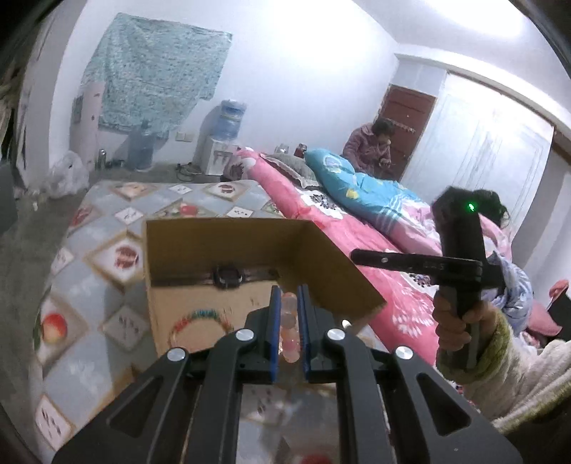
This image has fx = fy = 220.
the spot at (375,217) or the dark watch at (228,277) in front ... The dark watch at (228,277)
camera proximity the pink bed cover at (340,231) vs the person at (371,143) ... The pink bed cover
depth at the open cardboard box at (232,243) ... 36.3 cm
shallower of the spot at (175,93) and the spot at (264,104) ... The spot at (175,93)
